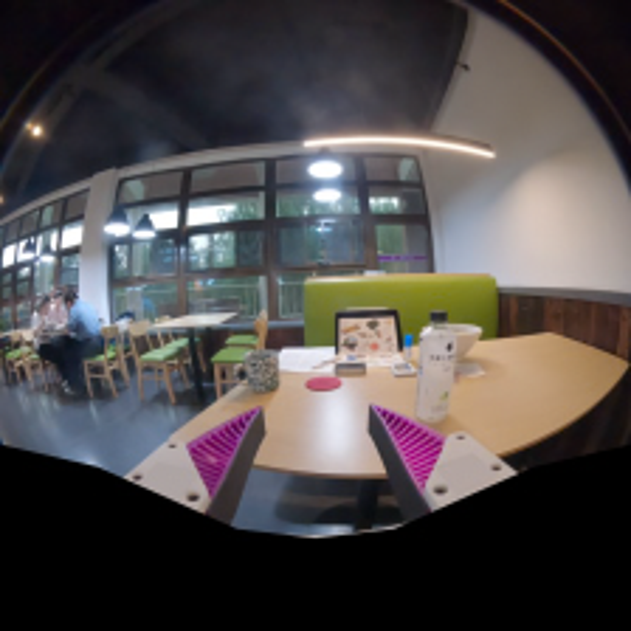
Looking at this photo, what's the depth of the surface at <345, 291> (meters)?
1.43 m
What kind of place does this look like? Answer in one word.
Cafe
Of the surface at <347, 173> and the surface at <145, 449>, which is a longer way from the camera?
the surface at <347, 173>
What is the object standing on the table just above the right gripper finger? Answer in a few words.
A bottle with a dark cap
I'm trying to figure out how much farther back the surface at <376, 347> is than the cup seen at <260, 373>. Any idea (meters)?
0.32 m
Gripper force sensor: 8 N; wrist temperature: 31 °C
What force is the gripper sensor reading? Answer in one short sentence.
The gripper force sensor reads 8 N.
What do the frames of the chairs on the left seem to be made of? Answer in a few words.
Light-coloured wood
